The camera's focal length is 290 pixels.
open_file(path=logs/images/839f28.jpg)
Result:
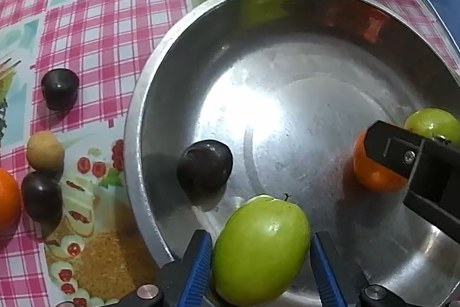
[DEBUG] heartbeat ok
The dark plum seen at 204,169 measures 1.1 inches across.
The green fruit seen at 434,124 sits 6.2 inches from the camera.
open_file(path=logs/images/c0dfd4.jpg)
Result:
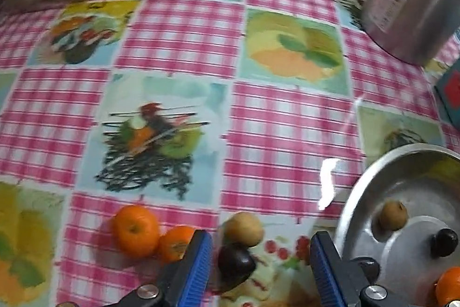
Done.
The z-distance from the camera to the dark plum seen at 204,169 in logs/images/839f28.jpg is 5.5 inches.
